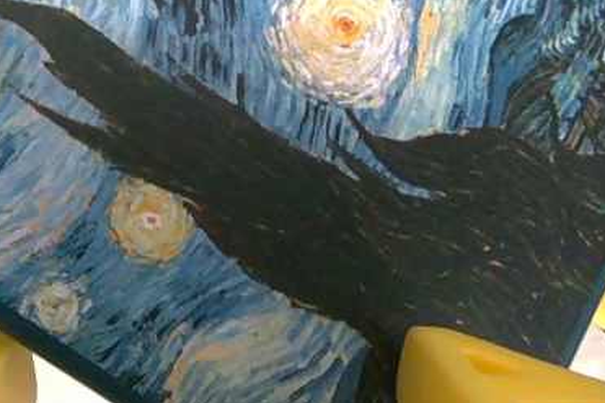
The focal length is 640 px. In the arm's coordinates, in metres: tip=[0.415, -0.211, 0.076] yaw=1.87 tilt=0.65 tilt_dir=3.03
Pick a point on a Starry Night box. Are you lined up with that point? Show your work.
Starry Night box: pixel (238, 59)
Going straight down, the gripper lands at: (216, 365)
Error right in the image: about 0.001 m
Error up in the image: about 0.044 m
Image right, in the arm's axes = (cos(yaw), sin(yaw)) = (cos(1.87), sin(1.87)) = (-0.295, 0.956)
Image up, in the arm's axes = (-sin(yaw), cos(yaw)) = (-0.956, -0.295)
Move = error right * image right + error up * image up = 0.001 * (-0.295, 0.956) + 0.044 * (-0.956, -0.295) = (-0.042, -0.012) m
Target = tip + move = (0.415, -0.211) + (-0.042, -0.012) = (0.373, -0.223) m
Length of the move = sqrt((-0.042)^2 + (-0.012)^2) = 0.044 m
Lined up (within 0.02 m)? 0.044 >= 0.02, so no
